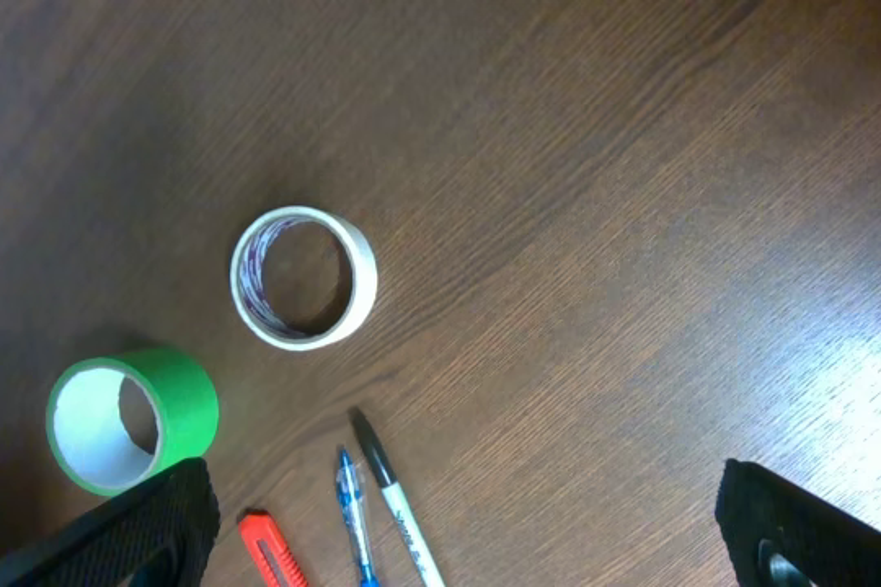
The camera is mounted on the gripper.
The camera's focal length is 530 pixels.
Prompt: Euclidean distance, fingertips → the black cap? In inches, please. Round it. Reply in plain English.
Response: That's about 11 inches.

Prompt: Distance of the green tape roll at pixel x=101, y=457 from the lens? In inches, please. Round it. Reply in plain English.
Response: I'd say 14 inches.

Prompt: how far sideways is the green tape roll from the tool tip
In inches, please. Round it. Reply in plain English.
Response: Something like 10 inches left.

